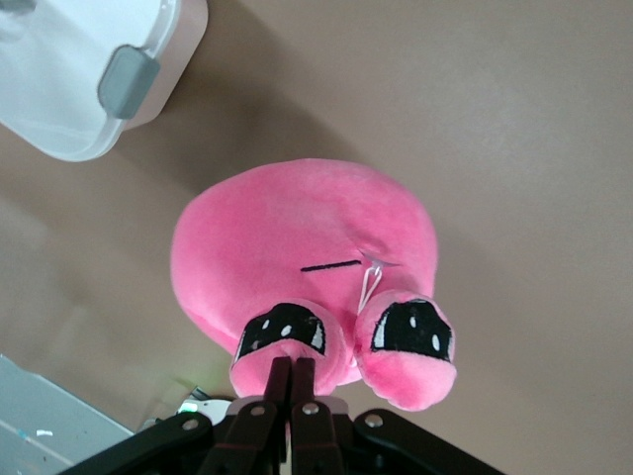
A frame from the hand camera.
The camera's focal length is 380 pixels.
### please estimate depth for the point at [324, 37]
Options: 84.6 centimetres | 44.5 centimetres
44.5 centimetres

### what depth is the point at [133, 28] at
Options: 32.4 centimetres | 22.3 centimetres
32.4 centimetres

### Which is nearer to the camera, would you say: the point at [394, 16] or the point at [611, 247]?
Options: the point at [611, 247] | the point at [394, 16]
the point at [394, 16]

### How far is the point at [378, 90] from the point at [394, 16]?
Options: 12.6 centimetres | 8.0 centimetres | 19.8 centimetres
8.0 centimetres

